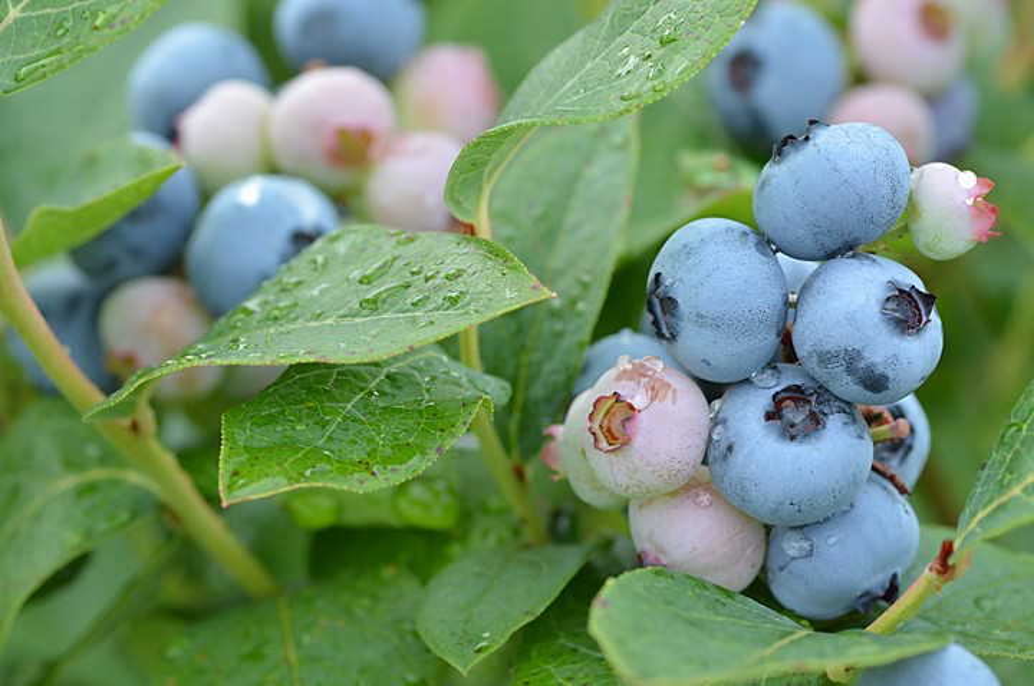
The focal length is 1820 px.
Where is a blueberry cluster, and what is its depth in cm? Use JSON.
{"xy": [773, 389], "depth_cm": 17.1}
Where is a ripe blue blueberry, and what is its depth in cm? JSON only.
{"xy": [787, 448], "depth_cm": 16.7}
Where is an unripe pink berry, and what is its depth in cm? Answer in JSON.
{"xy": [644, 428], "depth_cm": 17.1}
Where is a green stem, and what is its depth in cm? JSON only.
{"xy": [509, 478], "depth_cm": 20.1}
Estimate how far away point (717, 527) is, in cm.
17.6
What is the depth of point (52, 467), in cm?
22.3
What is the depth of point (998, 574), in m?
0.195
